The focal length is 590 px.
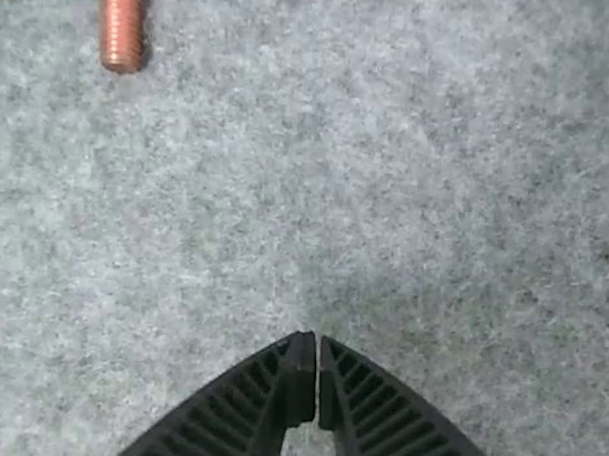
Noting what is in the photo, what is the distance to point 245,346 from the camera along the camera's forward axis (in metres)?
0.140

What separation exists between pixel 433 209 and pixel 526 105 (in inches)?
1.31

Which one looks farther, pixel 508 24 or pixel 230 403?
pixel 508 24

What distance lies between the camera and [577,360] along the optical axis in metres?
0.129

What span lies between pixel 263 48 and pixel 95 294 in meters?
0.073

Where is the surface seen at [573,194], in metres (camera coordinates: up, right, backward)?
(0.008, 0.063, -0.134)

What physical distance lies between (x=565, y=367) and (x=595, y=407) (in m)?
0.011

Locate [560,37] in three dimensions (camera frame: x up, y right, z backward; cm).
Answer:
(4.6, 6.1, -13.9)

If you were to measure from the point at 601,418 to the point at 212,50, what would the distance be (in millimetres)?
128

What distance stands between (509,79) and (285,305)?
7.6 cm

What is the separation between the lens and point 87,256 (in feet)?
0.487

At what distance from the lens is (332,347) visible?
12.1 cm

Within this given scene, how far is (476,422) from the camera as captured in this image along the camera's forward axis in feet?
0.427

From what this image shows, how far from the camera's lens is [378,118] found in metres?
0.143

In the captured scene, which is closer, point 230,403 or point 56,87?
point 230,403

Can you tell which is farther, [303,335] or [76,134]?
[76,134]

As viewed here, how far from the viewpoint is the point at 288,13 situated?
149 millimetres

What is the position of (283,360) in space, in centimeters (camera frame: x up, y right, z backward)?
(-2.7, -0.4, -11.7)

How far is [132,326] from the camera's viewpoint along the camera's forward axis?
0.474ft

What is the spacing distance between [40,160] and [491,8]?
117 mm

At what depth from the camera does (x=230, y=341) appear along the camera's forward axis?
0.462 ft
